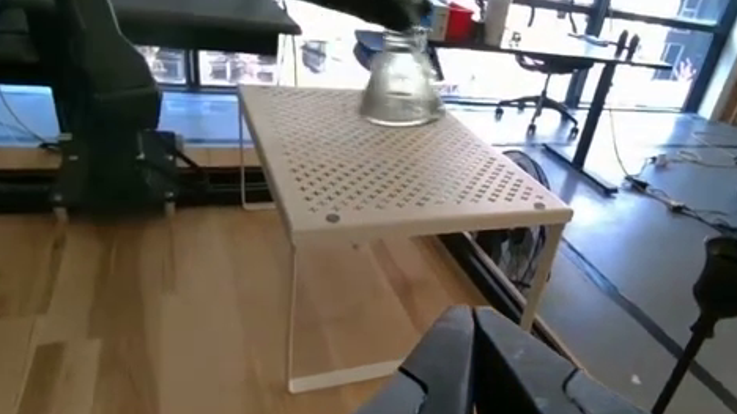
<question>Tell me: the surface at (22,328) or the surface at (622,321), which is nearer the camera?</question>
<answer>surface at (22,328)</answer>
<question>Q: distance between the surface at (722,238) and the surface at (622,321)? Report lengths in millimetres. Digits only.</question>
<answer>1960</answer>
<question>Figure out whether the surface at (7,299) or the surface at (646,354) is nearer the camera.</question>
<answer>surface at (7,299)</answer>
